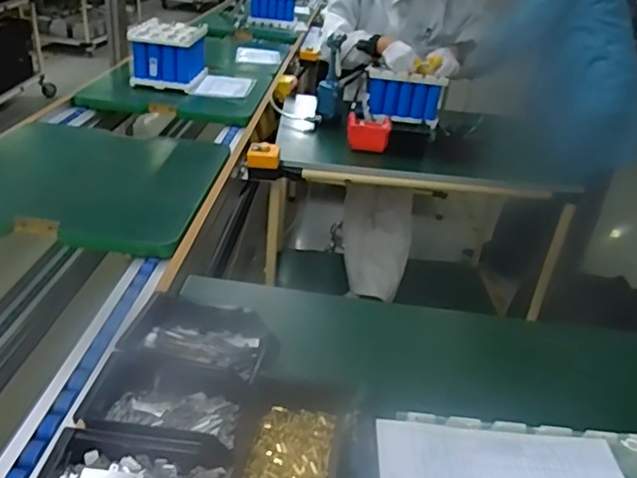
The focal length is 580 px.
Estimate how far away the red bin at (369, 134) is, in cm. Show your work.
Edges: (346, 129), (391, 129)
Physical size: about 12.0 cm
Size in the image = 391 - 346 = 45 px
Depth = focal length * physical size / size in the image = 580 * 12.0 / 45 = 154.7 cm
